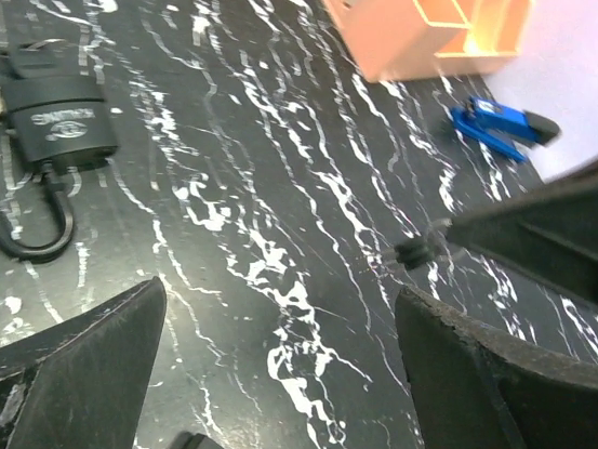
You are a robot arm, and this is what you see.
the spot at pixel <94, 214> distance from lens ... 25.7cm
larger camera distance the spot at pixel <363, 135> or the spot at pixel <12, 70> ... the spot at pixel <363, 135>
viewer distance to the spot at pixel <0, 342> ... 20.5cm
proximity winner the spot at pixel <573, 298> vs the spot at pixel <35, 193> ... the spot at pixel <573, 298>
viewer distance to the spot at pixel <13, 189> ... 23.7cm
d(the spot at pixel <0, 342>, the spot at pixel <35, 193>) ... 8.7cm
